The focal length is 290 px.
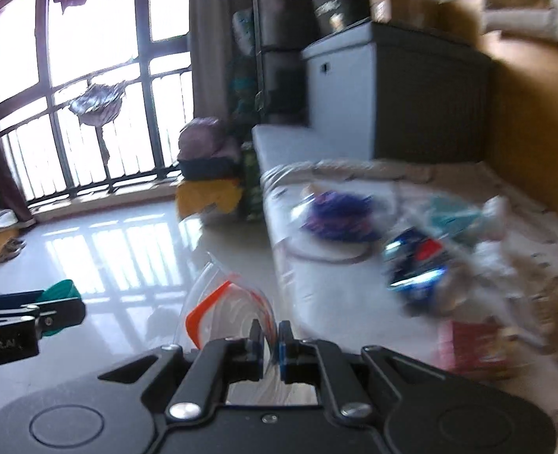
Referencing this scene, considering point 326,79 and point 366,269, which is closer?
point 366,269

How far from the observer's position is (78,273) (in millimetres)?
1256

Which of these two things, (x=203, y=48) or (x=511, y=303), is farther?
(x=203, y=48)

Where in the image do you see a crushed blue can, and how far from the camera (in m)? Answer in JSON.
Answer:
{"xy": [416, 265], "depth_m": 0.289}

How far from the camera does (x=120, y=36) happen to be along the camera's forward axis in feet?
4.93

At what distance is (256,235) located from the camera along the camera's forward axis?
58.69 inches

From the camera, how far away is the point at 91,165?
1870 mm

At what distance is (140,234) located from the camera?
5.180 ft

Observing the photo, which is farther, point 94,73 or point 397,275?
point 94,73

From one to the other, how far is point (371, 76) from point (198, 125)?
3.427ft

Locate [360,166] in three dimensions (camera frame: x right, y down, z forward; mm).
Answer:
(175, -132, 605)

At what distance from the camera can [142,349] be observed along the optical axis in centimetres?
85.9

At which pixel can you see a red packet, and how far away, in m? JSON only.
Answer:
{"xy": [471, 345], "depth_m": 0.195}

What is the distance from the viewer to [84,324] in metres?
0.95

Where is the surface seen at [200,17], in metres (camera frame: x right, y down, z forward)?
(-0.466, -1.300, 1.403)

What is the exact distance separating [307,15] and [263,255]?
1.12 metres

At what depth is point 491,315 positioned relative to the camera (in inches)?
9.77

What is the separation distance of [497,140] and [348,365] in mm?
795

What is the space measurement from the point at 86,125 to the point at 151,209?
0.83 metres
